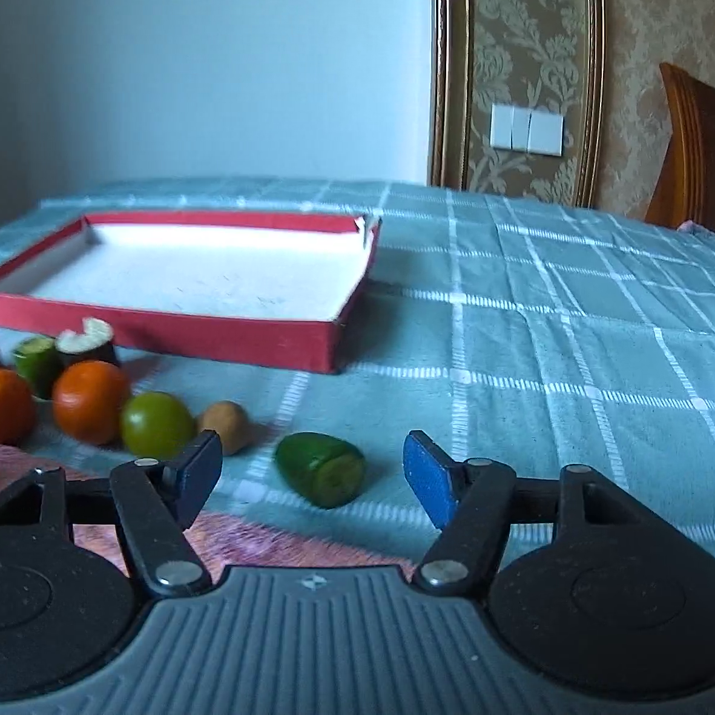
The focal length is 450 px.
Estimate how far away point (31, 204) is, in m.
0.937
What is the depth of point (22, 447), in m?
0.205
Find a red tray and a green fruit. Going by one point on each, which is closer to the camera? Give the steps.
Red tray: pixel (238, 287), depth ≈ 36.2 cm
Green fruit: pixel (322, 467), depth ≈ 17.2 cm
Comparison: 17.2 < 36.2
Closer to the camera: green fruit
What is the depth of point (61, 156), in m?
0.888
